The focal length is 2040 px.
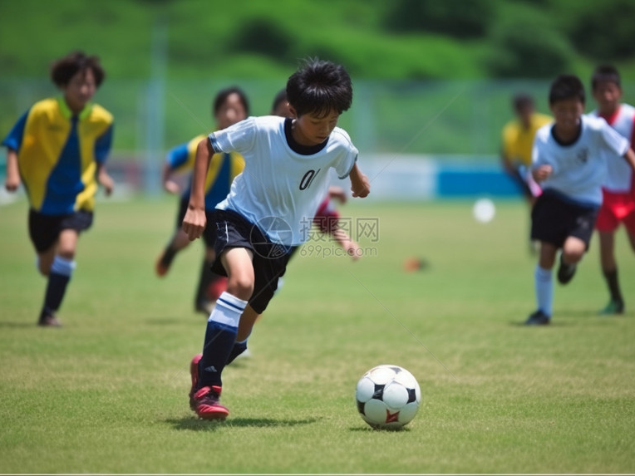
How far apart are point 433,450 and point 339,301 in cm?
1301

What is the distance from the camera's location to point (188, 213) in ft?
34.7

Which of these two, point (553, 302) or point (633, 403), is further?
point (553, 302)

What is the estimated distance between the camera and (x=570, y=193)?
18065 mm

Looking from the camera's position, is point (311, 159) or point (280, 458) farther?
point (311, 159)

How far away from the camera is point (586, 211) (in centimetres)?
1802

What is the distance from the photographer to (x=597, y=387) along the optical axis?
12.9 metres

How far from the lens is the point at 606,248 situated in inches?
797

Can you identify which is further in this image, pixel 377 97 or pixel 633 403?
pixel 377 97

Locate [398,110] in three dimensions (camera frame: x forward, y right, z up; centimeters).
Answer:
(6832, 271, 428)

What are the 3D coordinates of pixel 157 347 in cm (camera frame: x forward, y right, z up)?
(1599, -125, -86)

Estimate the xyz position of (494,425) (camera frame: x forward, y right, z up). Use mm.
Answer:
(10657, 926, -981)

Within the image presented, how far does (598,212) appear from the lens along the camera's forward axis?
723 inches

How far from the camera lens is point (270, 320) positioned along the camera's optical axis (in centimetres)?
1975

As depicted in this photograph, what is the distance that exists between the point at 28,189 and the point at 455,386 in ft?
20.2

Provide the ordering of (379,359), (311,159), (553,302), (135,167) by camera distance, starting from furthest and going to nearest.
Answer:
(135,167), (553,302), (379,359), (311,159)

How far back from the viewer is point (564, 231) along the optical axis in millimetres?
18050

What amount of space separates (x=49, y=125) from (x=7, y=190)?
91 centimetres

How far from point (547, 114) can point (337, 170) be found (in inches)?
2217

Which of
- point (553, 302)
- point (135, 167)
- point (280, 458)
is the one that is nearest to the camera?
point (280, 458)

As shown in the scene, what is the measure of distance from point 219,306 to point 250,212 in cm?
73

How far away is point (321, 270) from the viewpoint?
99.2ft

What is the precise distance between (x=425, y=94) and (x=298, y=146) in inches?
2281
